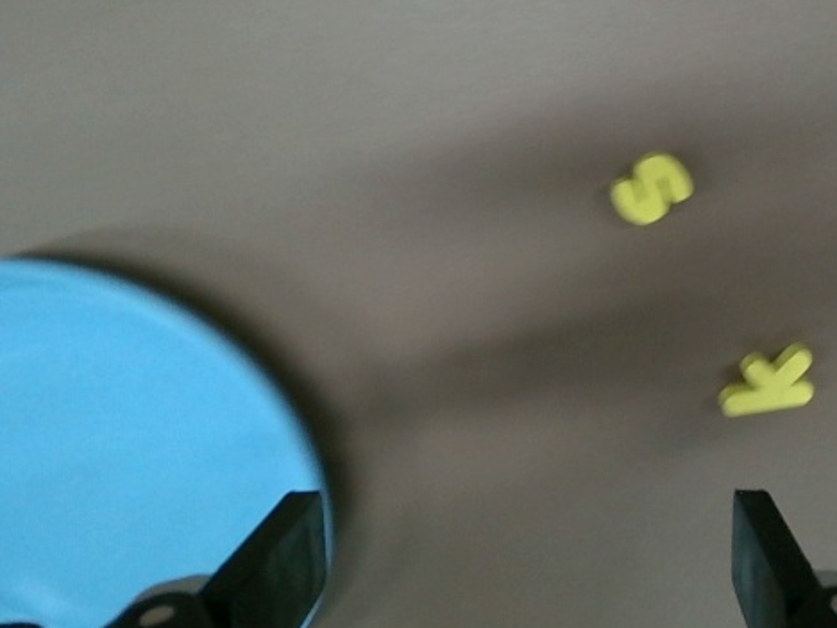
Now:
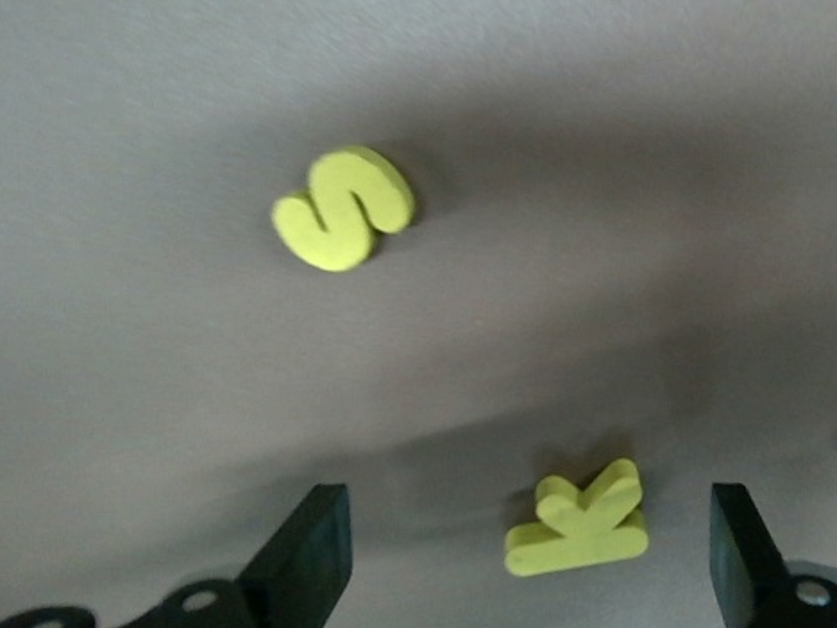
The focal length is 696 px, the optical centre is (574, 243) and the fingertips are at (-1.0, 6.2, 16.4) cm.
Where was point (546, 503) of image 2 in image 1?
[748, 369]
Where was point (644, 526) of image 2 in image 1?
[810, 384]
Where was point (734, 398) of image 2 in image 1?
out of view
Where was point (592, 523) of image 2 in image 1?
[778, 381]
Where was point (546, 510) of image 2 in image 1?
[749, 373]
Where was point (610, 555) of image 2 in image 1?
[788, 403]
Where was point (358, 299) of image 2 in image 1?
[654, 242]
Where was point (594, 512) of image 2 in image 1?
[779, 374]
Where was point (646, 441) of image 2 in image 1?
[812, 330]
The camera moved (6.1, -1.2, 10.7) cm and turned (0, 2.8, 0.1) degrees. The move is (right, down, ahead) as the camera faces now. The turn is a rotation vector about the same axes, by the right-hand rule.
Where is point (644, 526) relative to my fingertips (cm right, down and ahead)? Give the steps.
In image 1: (810, 384)
Lens distortion: small
Without the rotation = (810, 384) rotated by (0, -2.8, -0.1) degrees = (773, 381)
Disparity in y = 381 - 526 = -145 px
Pixels from centre = 381 - 243 = 138 px
Depth = (focal length * move down - pixels from centre * move ahead) / disparity = (696 * (-1.2) - 138 * 10.7) / (-145) = (-835.2 - 1476.6) / (-145) = -2311.8 / (-145) = 15.9 cm
Right of the camera = (x - centre x) * depth / focal length = (644 - 574) * 15.9 / 696 = 1.6 cm
Down from the camera = (y - centre y) * depth / focal length = (526 - 243) * 15.9 / 696 = 6.5 cm
From the fingertips = (right, down, depth) - fingertips = (1.6, 6.5, 15.9) - (-1.0, 6.2, 16.4) = (2.6, 0.3, -0.5) cm
Between the fingers? maybe
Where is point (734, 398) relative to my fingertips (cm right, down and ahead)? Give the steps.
In image 1: out of view, so can't triangulate
Depth ~ 15.8 cm
Right of the camera = (x - centre x) * depth / focal length = (734 - 574) * 15.8 / 696 = 3.6 cm
Down from the camera = (y - centre y) * depth / focal length = (398 - 243) * 15.8 / 696 = 3.5 cm
From the fingertips = (right, down, depth) - fingertips = (3.6, 3.5, 15.8) - (-1.0, 6.2, 16.4) = (4.6, -2.7, -0.6) cm
Between the fingers? no
